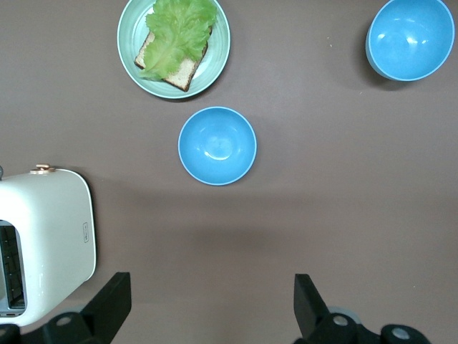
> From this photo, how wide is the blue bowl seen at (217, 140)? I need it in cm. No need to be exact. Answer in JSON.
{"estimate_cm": 14}
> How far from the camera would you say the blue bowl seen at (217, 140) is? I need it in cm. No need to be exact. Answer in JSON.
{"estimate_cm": 52}
